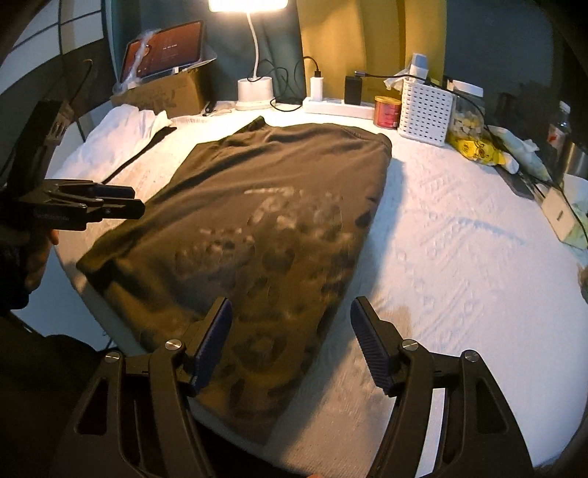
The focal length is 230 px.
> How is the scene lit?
A lit lamp at the back gives a warm glow, while the right side of the table looks cooler and the edges of the room are dark.
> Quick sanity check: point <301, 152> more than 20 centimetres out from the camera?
yes
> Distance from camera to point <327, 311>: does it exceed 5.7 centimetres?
yes
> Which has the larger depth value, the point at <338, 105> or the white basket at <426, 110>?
the point at <338, 105>
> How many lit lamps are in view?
There is one lit lamp.
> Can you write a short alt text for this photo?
A dark brown cloth lies spread on a white-covered table, with black gripper arms reaching in and assorted items along the far edge.
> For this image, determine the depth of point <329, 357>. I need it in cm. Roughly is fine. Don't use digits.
thirteen centimetres
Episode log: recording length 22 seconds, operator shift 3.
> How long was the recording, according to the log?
The log gives the recording length as 22 seconds.
